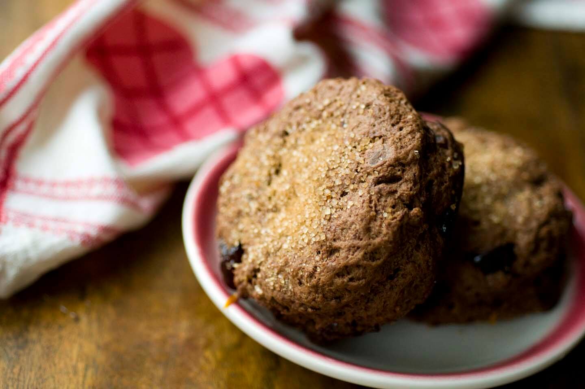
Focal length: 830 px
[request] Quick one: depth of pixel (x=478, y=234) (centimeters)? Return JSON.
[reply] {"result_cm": 29.3}
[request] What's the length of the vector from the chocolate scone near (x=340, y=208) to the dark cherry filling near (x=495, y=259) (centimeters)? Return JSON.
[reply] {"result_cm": 6.5}
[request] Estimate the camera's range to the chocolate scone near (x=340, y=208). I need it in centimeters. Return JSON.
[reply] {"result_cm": 26.4}
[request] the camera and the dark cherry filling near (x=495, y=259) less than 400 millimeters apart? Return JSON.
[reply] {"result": true}
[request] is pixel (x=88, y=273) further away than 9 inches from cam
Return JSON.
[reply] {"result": true}
